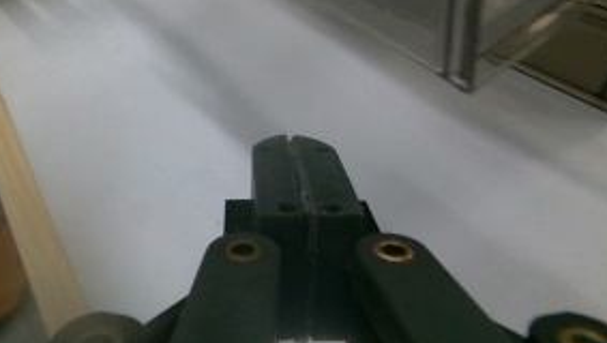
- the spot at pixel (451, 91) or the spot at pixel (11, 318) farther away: spot at pixel (11, 318)
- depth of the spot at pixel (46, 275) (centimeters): 18.0
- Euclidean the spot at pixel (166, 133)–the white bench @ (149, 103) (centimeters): 2.6
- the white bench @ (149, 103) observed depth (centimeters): 22.4
